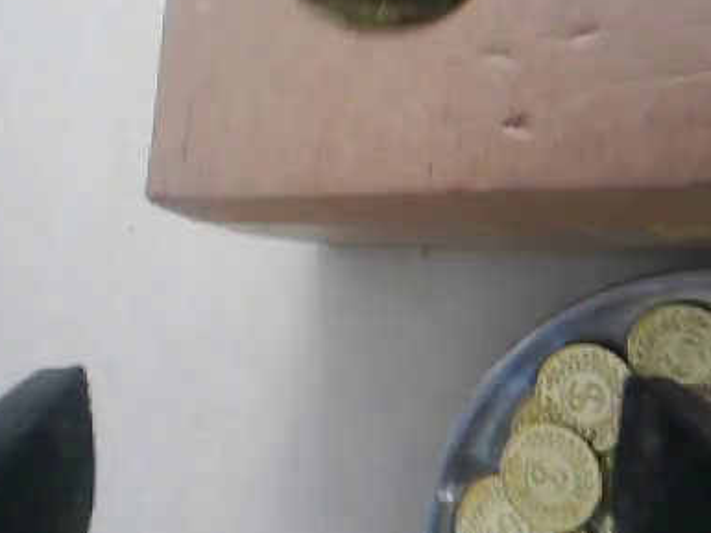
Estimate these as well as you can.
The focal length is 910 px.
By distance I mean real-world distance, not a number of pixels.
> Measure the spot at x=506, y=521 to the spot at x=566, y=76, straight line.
160 mm
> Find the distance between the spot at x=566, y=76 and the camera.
213 mm
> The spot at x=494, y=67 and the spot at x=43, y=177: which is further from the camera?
The spot at x=43, y=177
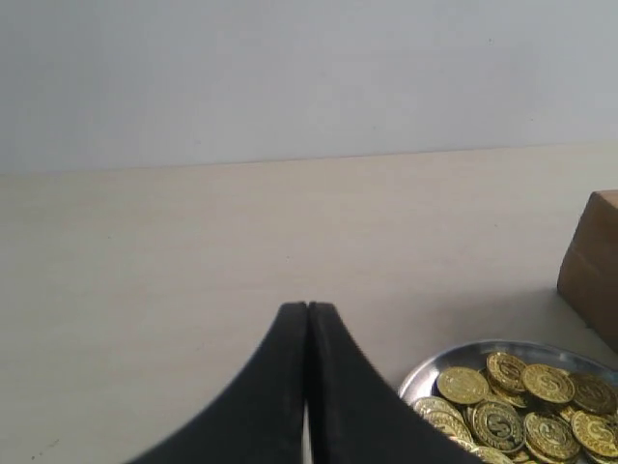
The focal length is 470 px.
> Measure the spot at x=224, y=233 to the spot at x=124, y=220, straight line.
122 mm
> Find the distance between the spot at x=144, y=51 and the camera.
602 mm
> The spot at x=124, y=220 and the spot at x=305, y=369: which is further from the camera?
The spot at x=124, y=220
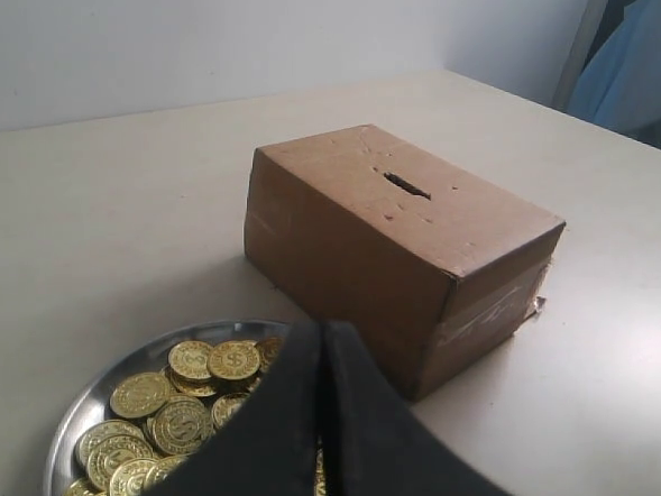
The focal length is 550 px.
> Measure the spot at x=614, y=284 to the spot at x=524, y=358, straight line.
160 mm
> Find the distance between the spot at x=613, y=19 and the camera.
1414 mm
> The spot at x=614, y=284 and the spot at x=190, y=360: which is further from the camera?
The spot at x=614, y=284
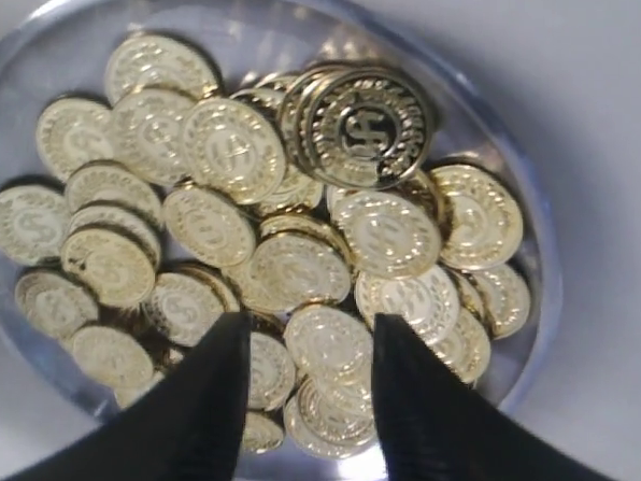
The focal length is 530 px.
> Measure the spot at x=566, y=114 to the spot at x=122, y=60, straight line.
122 mm
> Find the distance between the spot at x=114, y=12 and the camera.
136 mm
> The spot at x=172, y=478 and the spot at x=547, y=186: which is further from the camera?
The spot at x=547, y=186
